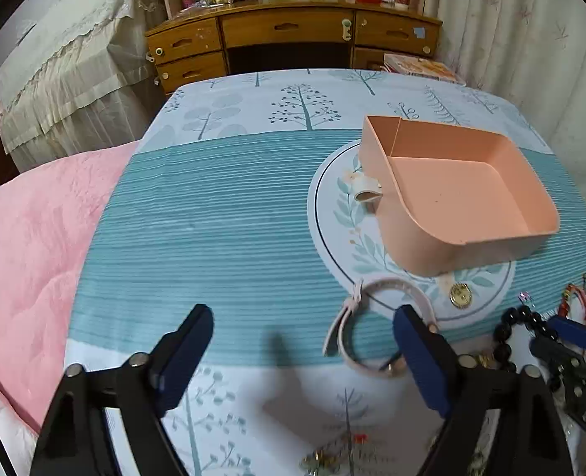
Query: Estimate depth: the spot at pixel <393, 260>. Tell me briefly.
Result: Approximately 17.8 cm.
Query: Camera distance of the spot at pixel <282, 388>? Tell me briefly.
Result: Its depth is about 13.8 cm.
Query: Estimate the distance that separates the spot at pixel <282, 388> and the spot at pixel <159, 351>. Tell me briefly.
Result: I'd say 9.4 cm.
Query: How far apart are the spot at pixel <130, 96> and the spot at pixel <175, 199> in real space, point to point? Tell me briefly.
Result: Somewhere around 106.2 cm.
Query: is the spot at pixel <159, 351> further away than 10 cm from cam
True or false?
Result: False
